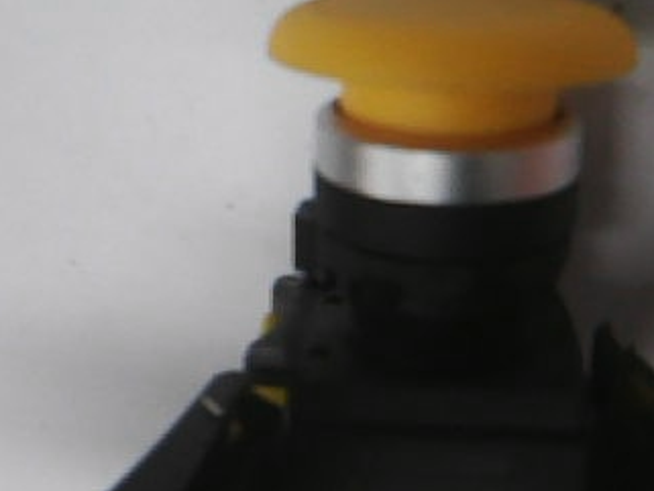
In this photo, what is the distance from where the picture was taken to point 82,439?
0.17 metres

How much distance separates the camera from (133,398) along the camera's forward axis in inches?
6.30

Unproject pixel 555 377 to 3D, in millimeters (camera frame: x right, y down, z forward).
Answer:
(24, 14, 103)

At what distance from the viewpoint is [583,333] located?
5.49 inches

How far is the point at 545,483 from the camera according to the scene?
0.10 metres

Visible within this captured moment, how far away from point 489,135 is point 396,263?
0.053 feet

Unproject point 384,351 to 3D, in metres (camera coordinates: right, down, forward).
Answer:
(0.006, 0.011, 0.105)

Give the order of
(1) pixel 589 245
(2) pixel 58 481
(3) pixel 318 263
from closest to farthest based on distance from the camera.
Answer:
(3) pixel 318 263, (1) pixel 589 245, (2) pixel 58 481

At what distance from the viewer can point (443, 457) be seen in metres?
0.10

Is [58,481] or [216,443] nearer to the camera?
[216,443]

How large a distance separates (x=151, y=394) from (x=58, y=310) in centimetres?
1.9

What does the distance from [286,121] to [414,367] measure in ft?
0.16

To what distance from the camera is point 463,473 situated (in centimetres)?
10.1

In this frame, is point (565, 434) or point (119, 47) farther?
point (119, 47)

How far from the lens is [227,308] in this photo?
5.94 inches

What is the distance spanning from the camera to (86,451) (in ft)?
0.54

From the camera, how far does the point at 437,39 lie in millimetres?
95

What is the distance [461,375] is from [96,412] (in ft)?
0.26

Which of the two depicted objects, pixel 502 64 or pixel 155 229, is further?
pixel 155 229

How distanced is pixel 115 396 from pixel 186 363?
0.044ft

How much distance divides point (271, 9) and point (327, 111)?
0.03 meters

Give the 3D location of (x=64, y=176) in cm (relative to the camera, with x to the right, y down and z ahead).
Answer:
(-3.8, -1.0, 15.0)

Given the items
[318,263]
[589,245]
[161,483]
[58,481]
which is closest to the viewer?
[161,483]
